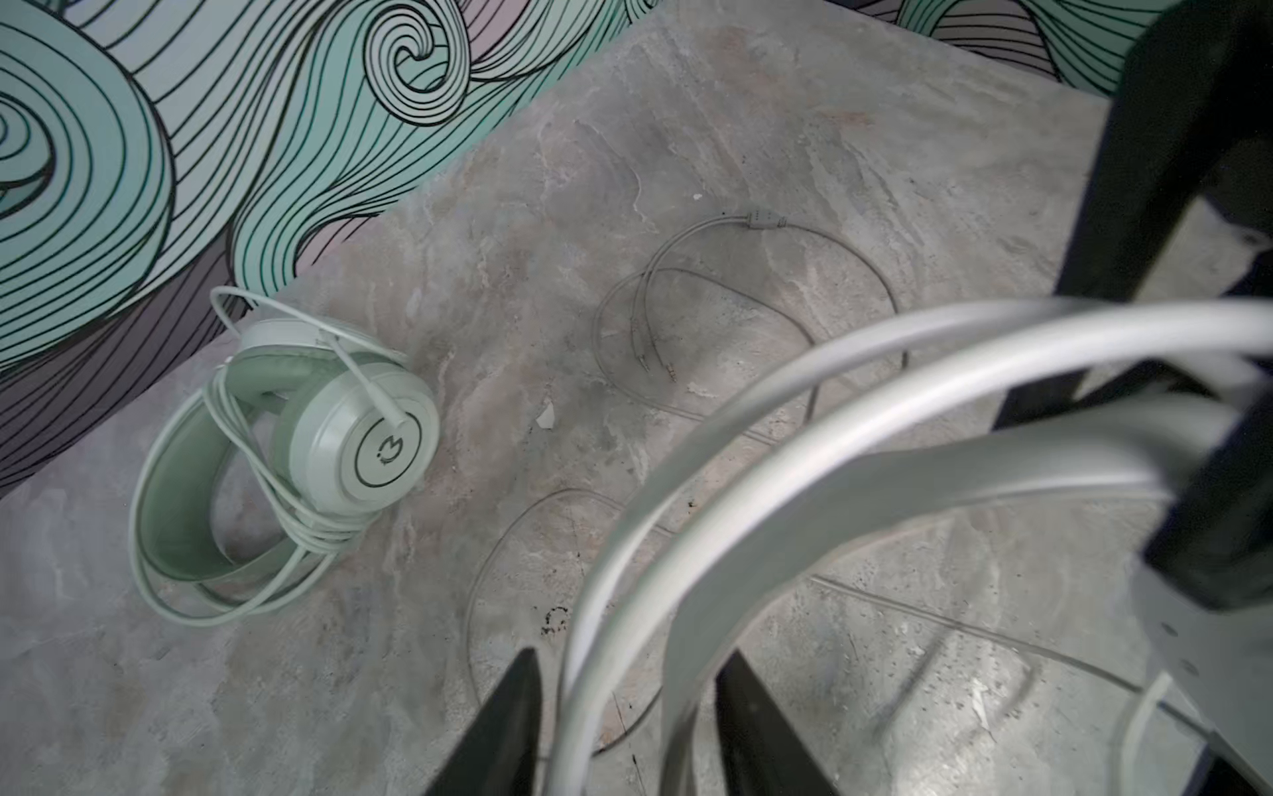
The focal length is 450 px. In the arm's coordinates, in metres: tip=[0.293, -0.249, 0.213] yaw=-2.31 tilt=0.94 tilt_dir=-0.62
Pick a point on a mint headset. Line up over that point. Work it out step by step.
Mint headset: at (330, 442)
Going straight down, the gripper lands at: (623, 667)
Offset right in the picture ≈ -0.192 m
Offset up in the picture ≈ 0.107 m
Picture right, in the arm's axes = (cos(yaw), sin(yaw)) = (cos(-2.31), sin(-2.31)) = (-0.674, -0.739)
Picture up, in the arm's axes = (-sin(yaw), cos(yaw)) = (0.739, -0.674)
Move = offset right * picture right + offset up * picture up = -0.192 * (-0.674, -0.739) + 0.107 * (0.739, -0.674) = (0.208, 0.070) m
New position = tip + move = (0.293, -0.249) + (0.208, 0.070) = (0.501, -0.179) m
Length of the move = sqrt(0.208^2 + 0.070^2) = 0.219 m
Already lined up (within 0.02 m)? 0.219 >= 0.02, so no
